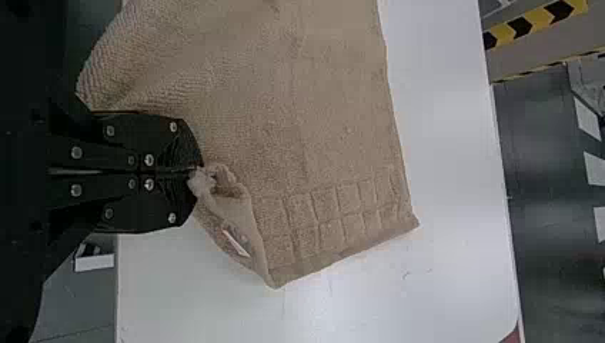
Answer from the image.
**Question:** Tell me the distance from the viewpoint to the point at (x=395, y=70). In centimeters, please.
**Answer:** Around 38.5 cm.

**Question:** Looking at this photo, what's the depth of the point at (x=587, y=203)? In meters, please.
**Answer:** I'd say 4.762 m.

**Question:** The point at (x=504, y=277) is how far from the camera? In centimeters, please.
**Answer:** About 50.8 cm.

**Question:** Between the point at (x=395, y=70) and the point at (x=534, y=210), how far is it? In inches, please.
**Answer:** The distance is about 142.5 in.

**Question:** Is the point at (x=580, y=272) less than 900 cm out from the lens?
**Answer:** yep

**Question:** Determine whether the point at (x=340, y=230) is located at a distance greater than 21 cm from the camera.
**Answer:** yep

